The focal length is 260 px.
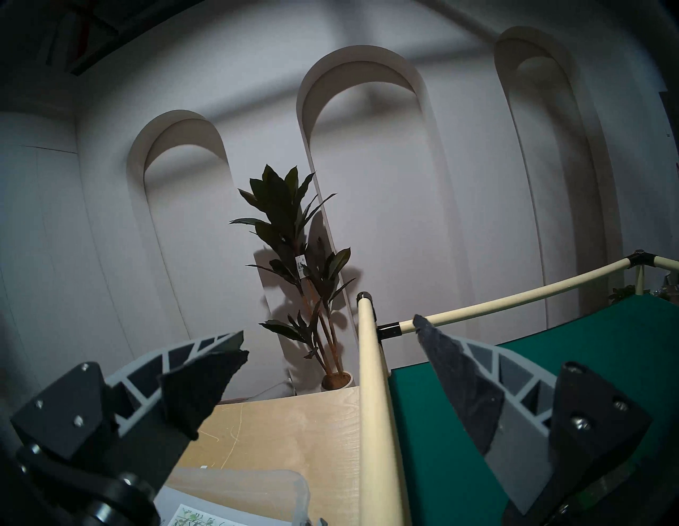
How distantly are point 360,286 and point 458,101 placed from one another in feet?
4.893

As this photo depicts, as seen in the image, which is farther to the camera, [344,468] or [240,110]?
[240,110]

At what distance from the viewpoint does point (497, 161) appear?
1.630 metres

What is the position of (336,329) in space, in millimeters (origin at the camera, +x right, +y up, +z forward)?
(-9, -472, 1838)

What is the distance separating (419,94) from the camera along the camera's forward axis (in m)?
1.723

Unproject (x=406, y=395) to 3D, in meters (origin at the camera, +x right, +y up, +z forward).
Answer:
(0.150, -0.288, 0.541)

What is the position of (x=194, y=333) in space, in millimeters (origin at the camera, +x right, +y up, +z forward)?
(-1276, -613, 2165)

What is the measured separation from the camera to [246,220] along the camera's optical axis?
146.5cm

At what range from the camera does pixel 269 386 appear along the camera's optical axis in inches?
84.82

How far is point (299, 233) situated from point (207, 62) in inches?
58.62

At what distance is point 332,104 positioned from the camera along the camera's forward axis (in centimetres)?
183.0

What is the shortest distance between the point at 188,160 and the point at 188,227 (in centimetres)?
54.1

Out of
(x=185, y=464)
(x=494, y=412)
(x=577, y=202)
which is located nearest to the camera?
(x=494, y=412)

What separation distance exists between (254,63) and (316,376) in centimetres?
230.0

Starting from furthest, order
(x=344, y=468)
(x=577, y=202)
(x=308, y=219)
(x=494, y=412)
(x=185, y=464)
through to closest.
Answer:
1. (x=577, y=202)
2. (x=308, y=219)
3. (x=185, y=464)
4. (x=344, y=468)
5. (x=494, y=412)

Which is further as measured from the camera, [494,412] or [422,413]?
[422,413]

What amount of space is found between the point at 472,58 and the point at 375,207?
127.2cm

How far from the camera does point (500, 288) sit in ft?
5.802

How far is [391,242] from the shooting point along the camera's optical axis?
6.366ft

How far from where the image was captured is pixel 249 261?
200.2 centimetres

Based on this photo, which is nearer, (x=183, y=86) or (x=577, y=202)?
(x=183, y=86)

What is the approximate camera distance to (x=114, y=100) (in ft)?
5.682

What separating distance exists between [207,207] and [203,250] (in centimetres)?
34.8
